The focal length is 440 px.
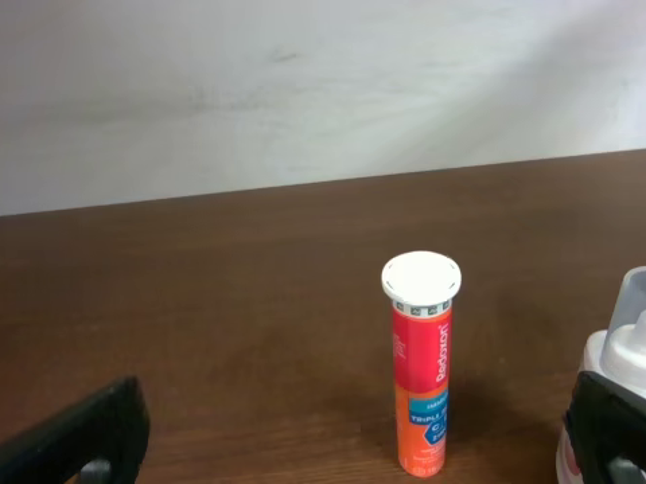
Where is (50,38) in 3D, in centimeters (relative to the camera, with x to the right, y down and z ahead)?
(-31.8, -24.0, 54.0)

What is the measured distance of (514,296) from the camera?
36.8cm

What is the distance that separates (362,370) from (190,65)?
43.4cm

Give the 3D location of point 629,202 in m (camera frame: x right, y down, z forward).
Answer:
(0.357, -0.046, 0.476)

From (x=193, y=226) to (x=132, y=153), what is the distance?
0.480ft

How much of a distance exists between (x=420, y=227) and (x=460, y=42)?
0.248 metres

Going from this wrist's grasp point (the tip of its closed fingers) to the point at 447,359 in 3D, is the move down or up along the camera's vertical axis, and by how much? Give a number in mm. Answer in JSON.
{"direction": "down", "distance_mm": 22}

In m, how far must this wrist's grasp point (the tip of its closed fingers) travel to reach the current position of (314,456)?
0.201

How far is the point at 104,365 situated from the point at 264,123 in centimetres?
35.3

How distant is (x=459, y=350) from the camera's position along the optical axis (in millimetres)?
326

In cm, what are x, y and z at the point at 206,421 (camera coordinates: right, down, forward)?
(-7.9, 12.3, 30.5)

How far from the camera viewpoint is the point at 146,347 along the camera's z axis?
380 mm

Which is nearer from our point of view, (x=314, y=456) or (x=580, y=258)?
(x=314, y=456)

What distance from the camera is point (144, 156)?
24.22 inches

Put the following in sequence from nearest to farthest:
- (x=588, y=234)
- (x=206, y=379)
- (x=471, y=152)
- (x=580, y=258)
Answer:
(x=206, y=379) < (x=580, y=258) < (x=588, y=234) < (x=471, y=152)

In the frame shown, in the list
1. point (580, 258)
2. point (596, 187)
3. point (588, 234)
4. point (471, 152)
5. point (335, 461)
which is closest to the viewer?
point (335, 461)

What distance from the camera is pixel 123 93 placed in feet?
1.876

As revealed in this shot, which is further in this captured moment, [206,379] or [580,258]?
[580,258]

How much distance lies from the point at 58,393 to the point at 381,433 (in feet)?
0.819

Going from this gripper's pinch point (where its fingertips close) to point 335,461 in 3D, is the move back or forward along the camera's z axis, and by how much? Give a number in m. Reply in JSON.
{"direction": "forward", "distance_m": 0.169}

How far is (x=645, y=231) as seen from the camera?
423 millimetres

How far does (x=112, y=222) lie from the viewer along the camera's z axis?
603 millimetres

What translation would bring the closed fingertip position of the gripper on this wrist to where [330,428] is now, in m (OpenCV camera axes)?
(-0.003, 0.088, 0.190)

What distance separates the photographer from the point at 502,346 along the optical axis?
32.2cm

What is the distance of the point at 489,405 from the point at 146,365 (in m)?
0.265

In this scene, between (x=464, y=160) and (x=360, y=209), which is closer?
(x=360, y=209)

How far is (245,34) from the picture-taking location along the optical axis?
0.535m
